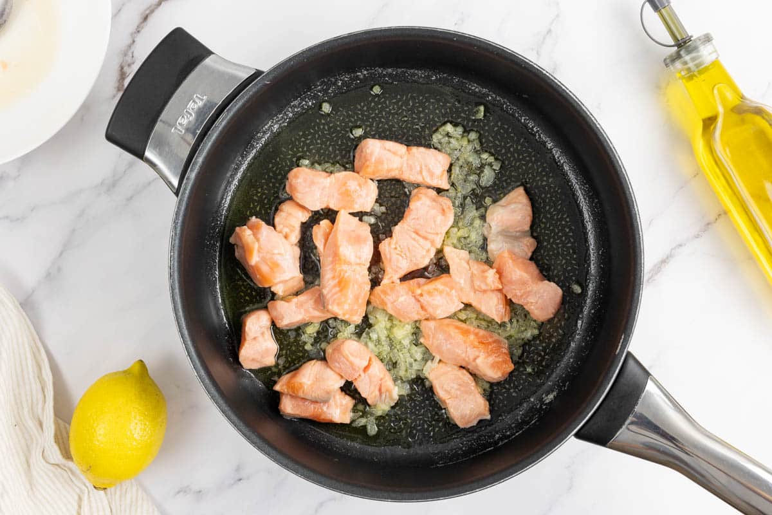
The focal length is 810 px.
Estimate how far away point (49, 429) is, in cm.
54.2
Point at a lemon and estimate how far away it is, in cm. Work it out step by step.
Position in the image: (117, 426)
Edges: (94, 485), (143, 363)
Size in pixels = √((143 − 94)² + (485 − 363)²) = 131 px
Physical size ≈ 8.2 cm
Depth = focal length × physical size / size in pixels = 810 × 8.2 / 131 = 50.7 cm
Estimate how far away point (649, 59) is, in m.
0.55
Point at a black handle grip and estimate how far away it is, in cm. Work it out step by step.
Position in the image: (154, 90)
Edges: (116, 144), (189, 35)
Size in pixels = √((189 − 116)² + (144 − 35)²) = 131 px
Physical size ≈ 7.8 cm
Depth = focal length × physical size / size in pixels = 810 × 7.8 / 131 = 48.2 cm
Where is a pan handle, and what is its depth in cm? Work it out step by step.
Position in the image: (174, 103)
Edges: (136, 156), (210, 51)
Size in pixels = √((210 − 136)² + (156 − 51)²) = 128 px
Physical size ≈ 7.7 cm
Depth = focal length × physical size / size in pixels = 810 × 7.7 / 128 = 48.7 cm
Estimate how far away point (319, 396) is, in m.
0.52
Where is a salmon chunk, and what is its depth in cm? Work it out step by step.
Position in the image: (346, 267)
Edges: (345, 212), (347, 321)
Size in pixels = √((347 − 345)² + (321 − 212)²) = 109 px
Physical size ≈ 7.0 cm
Depth = focal length × physical size / size in pixels = 810 × 7.0 / 109 = 52.0 cm
